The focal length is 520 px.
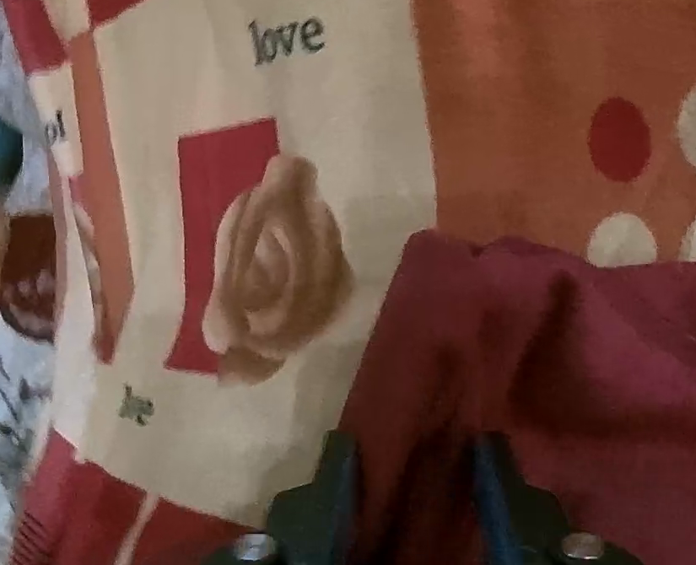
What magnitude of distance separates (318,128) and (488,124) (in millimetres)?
92

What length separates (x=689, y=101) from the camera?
160 millimetres

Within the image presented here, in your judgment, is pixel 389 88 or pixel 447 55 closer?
pixel 447 55

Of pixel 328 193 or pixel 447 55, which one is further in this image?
pixel 328 193

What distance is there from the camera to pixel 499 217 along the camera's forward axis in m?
0.234

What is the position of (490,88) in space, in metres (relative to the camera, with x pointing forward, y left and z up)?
(0.210, -0.060, 0.085)

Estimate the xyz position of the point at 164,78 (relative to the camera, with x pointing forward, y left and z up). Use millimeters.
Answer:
(315, 124, 136)

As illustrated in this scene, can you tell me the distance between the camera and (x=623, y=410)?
0.126m

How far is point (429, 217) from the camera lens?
25.6cm

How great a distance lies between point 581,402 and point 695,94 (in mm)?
128

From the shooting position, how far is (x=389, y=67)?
0.759 feet

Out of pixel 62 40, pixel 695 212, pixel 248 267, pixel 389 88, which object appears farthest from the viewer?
pixel 62 40

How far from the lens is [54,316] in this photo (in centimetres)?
45.6

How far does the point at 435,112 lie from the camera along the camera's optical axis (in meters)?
0.230

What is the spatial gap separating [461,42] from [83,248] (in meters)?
0.358

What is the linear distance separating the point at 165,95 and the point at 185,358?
0.175 meters

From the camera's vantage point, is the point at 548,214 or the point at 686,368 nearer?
the point at 686,368

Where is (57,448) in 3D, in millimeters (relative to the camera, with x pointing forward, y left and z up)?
(388, 256, -137)

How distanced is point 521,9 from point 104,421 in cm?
37.9

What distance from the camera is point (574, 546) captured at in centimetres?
7.4

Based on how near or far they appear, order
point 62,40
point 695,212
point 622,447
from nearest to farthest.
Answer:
point 622,447 < point 695,212 < point 62,40

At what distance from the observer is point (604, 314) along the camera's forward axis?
0.463ft

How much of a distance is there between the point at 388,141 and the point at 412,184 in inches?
0.96
